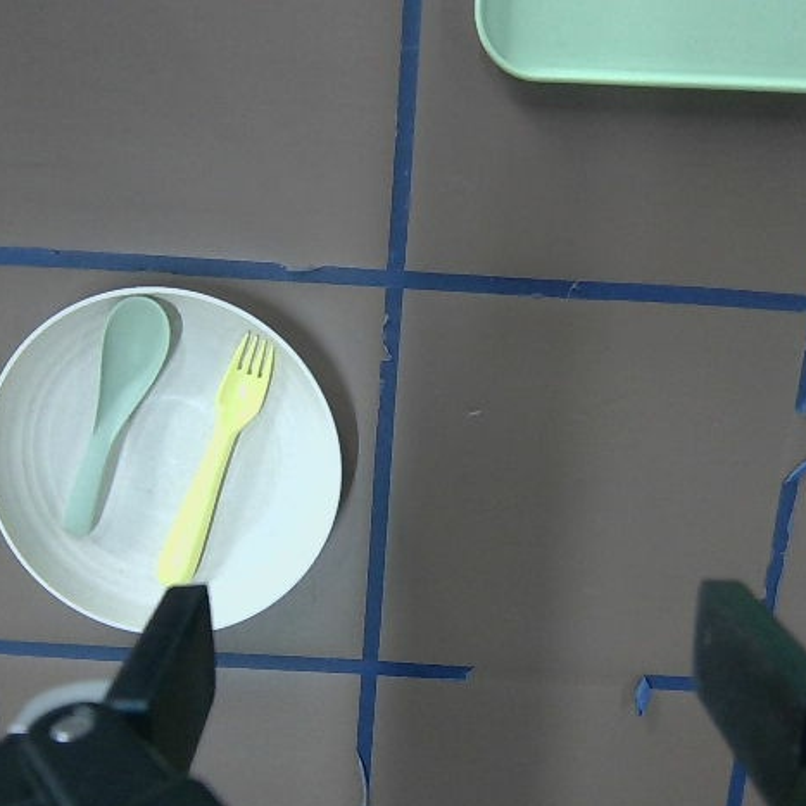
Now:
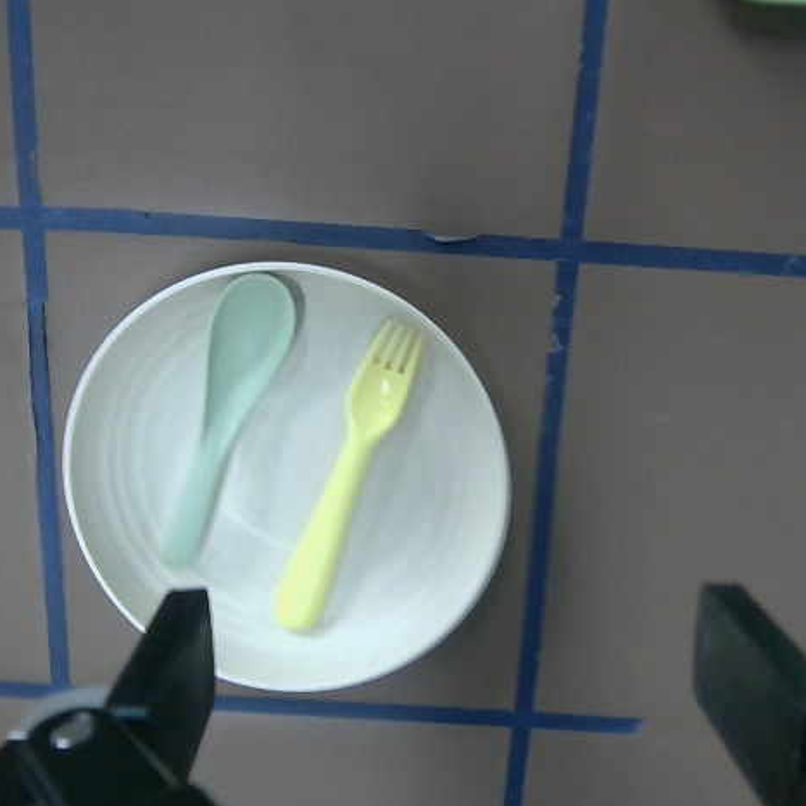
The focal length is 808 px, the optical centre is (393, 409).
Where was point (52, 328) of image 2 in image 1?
out of view
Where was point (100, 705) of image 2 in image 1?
on the gripper
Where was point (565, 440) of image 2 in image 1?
[393, 433]
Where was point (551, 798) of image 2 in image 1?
[398, 740]
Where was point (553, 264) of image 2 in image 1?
[382, 290]
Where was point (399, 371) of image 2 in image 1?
[257, 376]
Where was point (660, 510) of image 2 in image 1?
[473, 490]
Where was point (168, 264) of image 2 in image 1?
[72, 290]
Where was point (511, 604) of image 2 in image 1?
[357, 570]
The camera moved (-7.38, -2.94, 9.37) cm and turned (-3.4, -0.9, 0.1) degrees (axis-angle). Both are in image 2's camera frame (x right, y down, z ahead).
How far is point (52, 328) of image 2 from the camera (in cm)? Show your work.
In image 1: out of view, so can't triangulate
Depth by eye ≈ 37.1 cm
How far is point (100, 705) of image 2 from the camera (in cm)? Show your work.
In image 1: it moves with the camera, so can't triangulate
Depth by eye ≈ 11.1 cm
